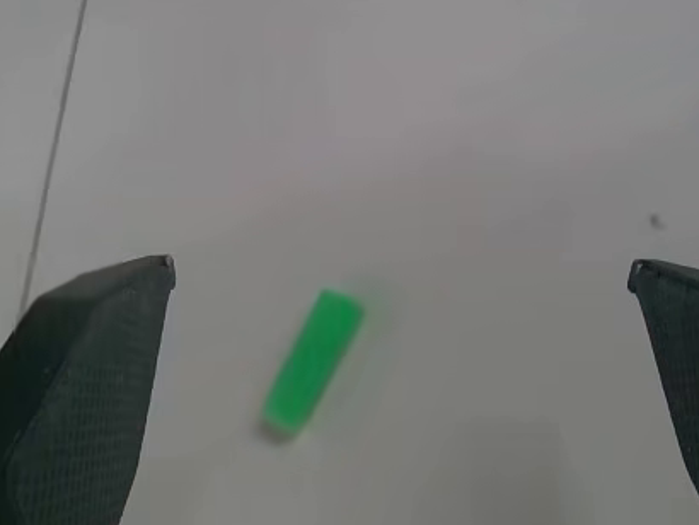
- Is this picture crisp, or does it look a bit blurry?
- A bit blurry
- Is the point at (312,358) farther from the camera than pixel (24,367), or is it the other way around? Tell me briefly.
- That would be the point at (312,358).
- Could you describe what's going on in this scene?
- Two dark, textured gripper fingers reach in from the left and right edges over a pale, mostly bare surface. A small green rectangular block lies on the surface between them. A thin dark line runs down the left side, and there is a small dark speck toward the right.
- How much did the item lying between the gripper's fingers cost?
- I can't tell its price from a photo.
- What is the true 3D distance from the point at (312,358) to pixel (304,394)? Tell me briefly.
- Straight line: 0.3 inches.
